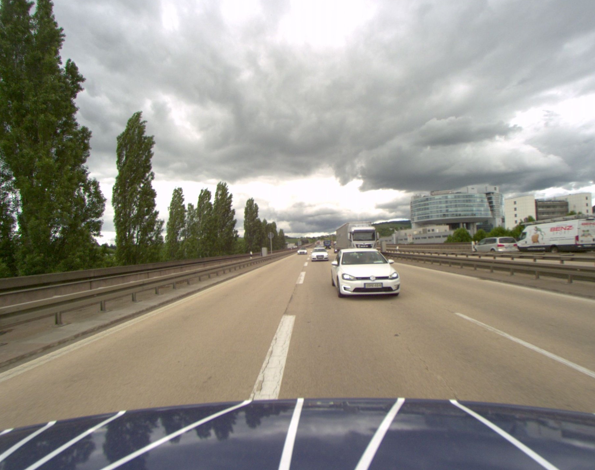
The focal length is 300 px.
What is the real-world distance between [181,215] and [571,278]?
1496 inches

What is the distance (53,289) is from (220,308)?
3973mm

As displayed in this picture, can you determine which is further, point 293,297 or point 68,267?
point 68,267

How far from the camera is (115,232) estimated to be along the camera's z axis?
29167mm

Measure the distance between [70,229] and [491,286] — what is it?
2325cm

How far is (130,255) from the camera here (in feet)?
92.1

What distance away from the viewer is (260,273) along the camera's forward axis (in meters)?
19.2

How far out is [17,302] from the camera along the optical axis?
6.34 meters

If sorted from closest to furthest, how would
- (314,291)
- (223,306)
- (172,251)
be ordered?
1. (223,306)
2. (314,291)
3. (172,251)

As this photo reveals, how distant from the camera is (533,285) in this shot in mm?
9935

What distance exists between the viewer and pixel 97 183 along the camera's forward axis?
2182cm

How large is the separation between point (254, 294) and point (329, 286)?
10.4ft

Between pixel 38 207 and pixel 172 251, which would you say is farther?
pixel 172 251

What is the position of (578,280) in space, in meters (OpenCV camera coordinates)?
(9.07, 1.49, 9.40)

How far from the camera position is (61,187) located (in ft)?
58.8

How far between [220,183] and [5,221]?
140 ft

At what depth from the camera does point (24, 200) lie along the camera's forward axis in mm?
17651

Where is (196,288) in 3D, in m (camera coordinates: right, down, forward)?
(-4.20, 2.26, 12.32)

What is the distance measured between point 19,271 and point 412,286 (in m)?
20.7

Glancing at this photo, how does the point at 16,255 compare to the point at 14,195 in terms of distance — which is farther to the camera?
the point at 14,195

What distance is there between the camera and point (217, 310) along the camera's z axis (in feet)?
27.1

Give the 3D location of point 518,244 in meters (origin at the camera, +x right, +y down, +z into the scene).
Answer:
(16.47, 0.74, 21.94)

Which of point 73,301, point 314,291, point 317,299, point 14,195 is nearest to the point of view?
point 73,301
